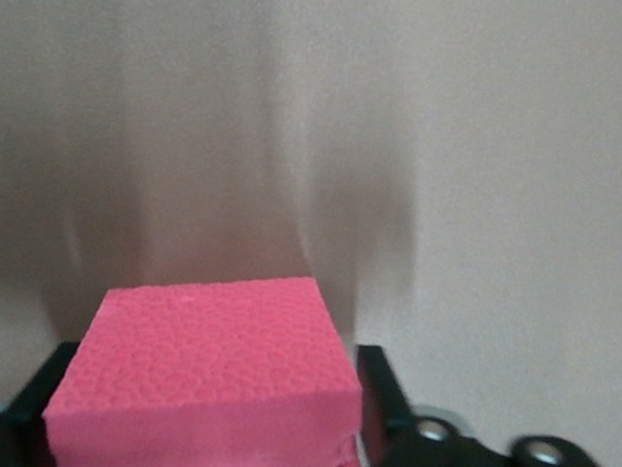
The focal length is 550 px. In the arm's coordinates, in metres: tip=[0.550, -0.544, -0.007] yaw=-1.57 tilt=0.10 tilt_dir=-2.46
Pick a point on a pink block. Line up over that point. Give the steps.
Pink block: pixel (208, 396)
Spot straight below the gripper: (220, 382)
Error right in the image: about -0.002 m
Error up in the image: about 0.028 m (as if seen from straight overhead; perspective puts the point's pixel below the landing spot)
Image right, in the arm's axes = (cos(yaw), sin(yaw)) = (cos(-1.57), sin(-1.57)) = (0.001, -1.000)
Image up, in the arm's axes = (-sin(yaw), cos(yaw)) = (1.000, 0.001)
Move = error right * image right + error up * image up = -0.002 * (0.001, -1.000) + 0.028 * (1.000, 0.001) = (0.028, 0.002) m
New position = tip + move = (0.550, -0.544) + (0.028, 0.002) = (0.578, -0.542) m
Distance to move = sqrt(0.028^2 + 0.002^2) = 0.028 m
Already lined up (within 0.02 m)? 0.028 >= 0.02, so no
